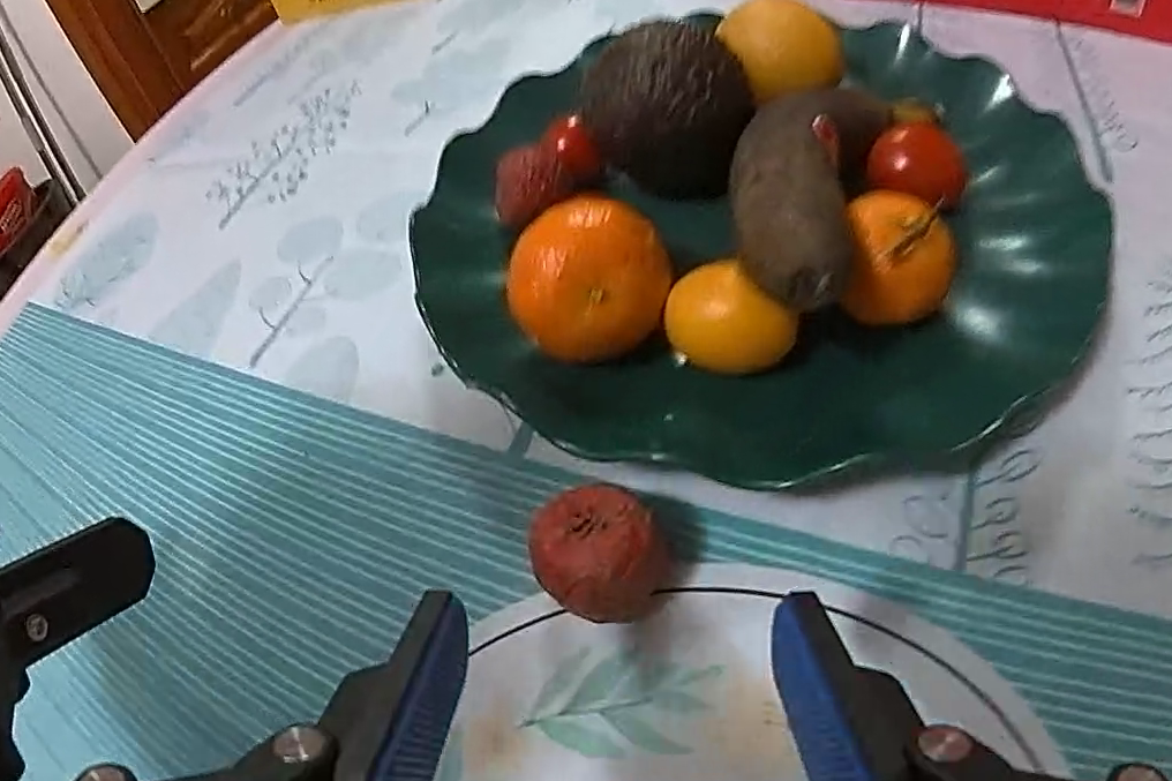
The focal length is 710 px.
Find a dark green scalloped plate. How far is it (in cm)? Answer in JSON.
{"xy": [1019, 367], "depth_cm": 16.7}
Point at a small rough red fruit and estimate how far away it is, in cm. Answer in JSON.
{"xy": [596, 552], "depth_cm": 15.5}
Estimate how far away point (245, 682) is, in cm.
17.9
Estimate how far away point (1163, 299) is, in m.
0.191
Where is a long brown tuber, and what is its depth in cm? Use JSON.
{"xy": [784, 195], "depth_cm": 16.2}
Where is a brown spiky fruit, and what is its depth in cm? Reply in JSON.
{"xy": [669, 105], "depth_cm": 20.5}
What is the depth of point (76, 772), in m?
0.167
